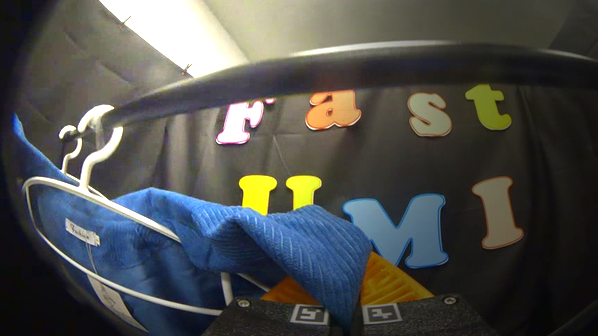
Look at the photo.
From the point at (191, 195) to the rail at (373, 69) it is 1.0 metres.
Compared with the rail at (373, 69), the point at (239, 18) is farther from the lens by 1.9 metres.
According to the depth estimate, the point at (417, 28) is 1.6 metres from the camera.
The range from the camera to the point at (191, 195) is 0.9 metres.
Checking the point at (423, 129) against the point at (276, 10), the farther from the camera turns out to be the point at (276, 10).
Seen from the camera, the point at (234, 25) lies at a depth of 2.1 metres.
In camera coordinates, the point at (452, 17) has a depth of 1.3 metres.
